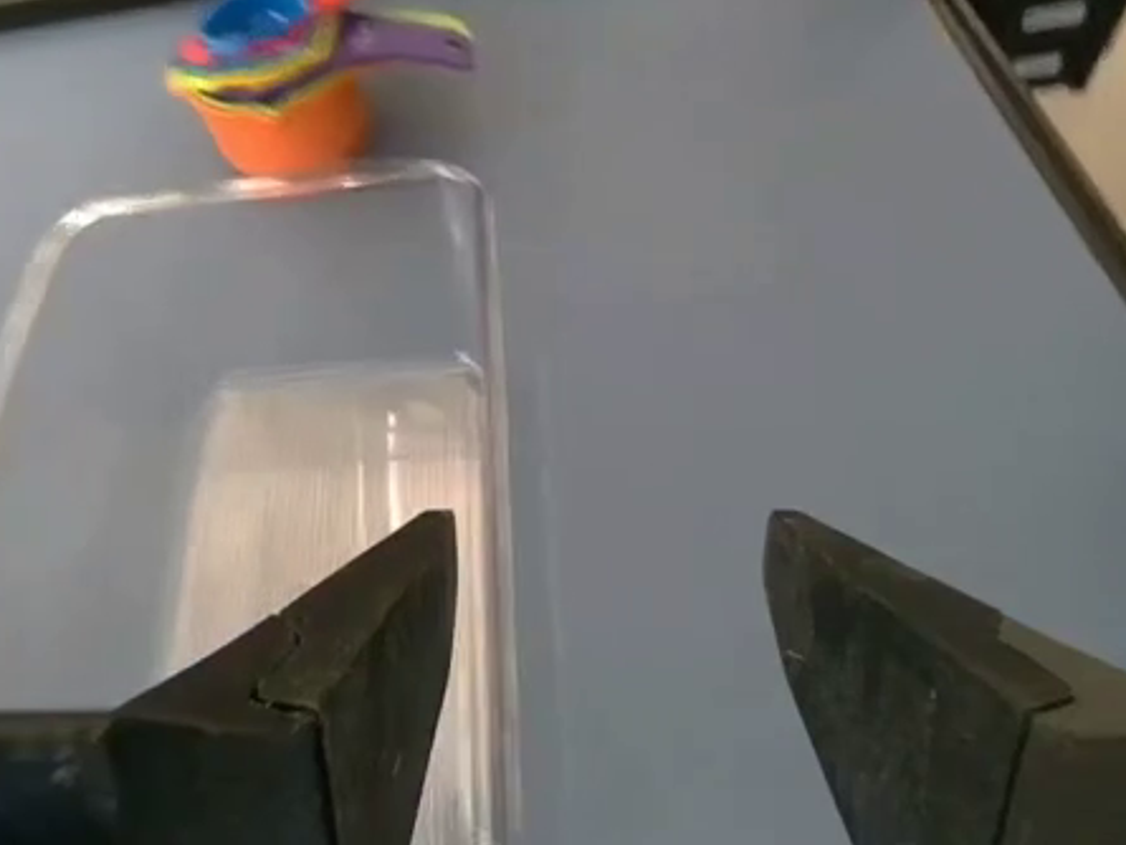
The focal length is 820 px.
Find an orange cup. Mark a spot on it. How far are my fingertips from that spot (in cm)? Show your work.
Where the fingertips would meet: pixel (615, 546), depth ≈ 11.0 cm
Orange cup: pixel (297, 140), depth ≈ 39.4 cm
Forward = object depth - fingertip depth = 39.4 - 11.0 = 28.4 cm
Right of the fingertips ≈ -12.7 cm
Down from the fingertips ≈ -14.6 cm
Straight-line distance = √(forward² + right² + down²) = √(28.4² + (-12.7)² + (-14.6)²) = 34.4 cm
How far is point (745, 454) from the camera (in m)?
0.320
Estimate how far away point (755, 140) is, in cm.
41.5
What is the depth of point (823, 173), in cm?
39.9
